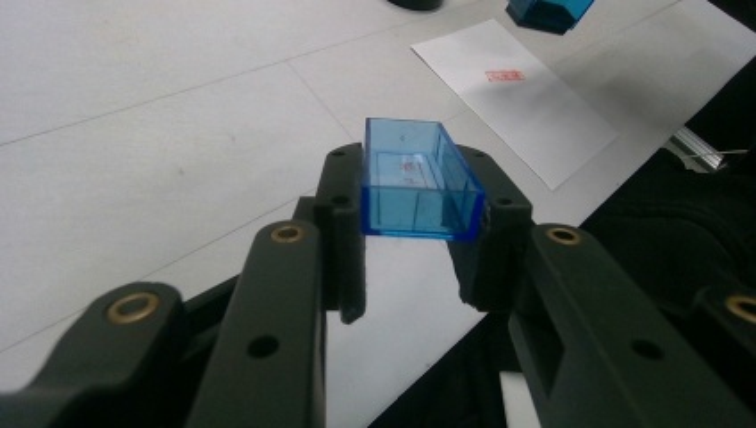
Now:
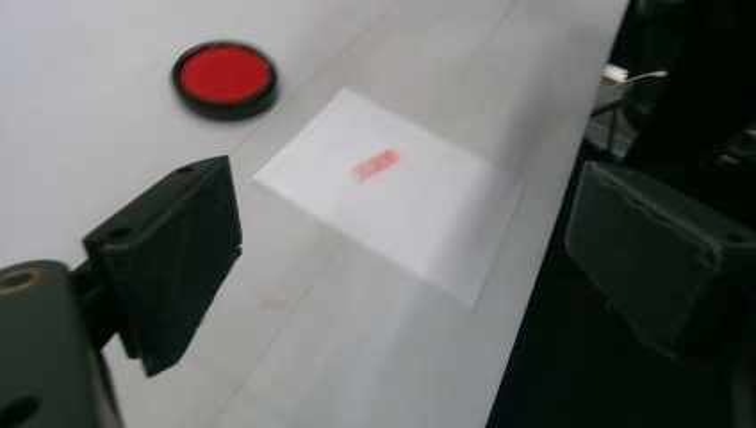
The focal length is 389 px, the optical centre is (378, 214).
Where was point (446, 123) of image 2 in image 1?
[567, 71]
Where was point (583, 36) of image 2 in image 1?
[708, 58]
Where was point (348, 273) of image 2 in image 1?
[465, 130]
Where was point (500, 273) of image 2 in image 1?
[580, 180]
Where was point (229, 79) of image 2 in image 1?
out of view
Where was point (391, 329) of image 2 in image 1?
hidden
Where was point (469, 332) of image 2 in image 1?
[545, 203]
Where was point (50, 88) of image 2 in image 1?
out of view
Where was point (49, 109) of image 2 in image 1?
out of view
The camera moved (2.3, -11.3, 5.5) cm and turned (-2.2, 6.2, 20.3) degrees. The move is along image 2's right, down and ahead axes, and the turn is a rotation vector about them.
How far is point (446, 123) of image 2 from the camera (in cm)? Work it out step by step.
In image 1: (567, 71)
Lens distortion: small
Corrected for the turn = (567, 71) rotated by (2.2, -6.2, -20.3) degrees = (460, 11)
Shift in y = 11 − 123 = -112 px
Pixels from centre = 11 − 214 = -203 px
Depth = (focal length × move down − pixels from centre × move ahead) / shift = (389 × (-11.3) − (-203) × 5.5) / (-112) = (-4395.7 − (-1116.5)) / (-112) = -3279.2 / (-112) = 29.3 cm
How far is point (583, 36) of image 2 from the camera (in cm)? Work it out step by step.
In image 1: (708, 58)
Lens distortion: small
Corrected for the turn = (708, 58) rotated by (2.2, -6.2, -20.3) degrees = (577, -40)
Shift in y = -40 − 36 = -76 px
Pixels from centre = -40 − 214 = -254 px
Depth = (focal length × move down − pixels from centre × move ahead) / shift = (389 × (-11.3) − (-254) × 5.5) / (-76) = (-4395.7 − (-1397)) / (-76) = -2998.7 / (-76) = 39.5 cm
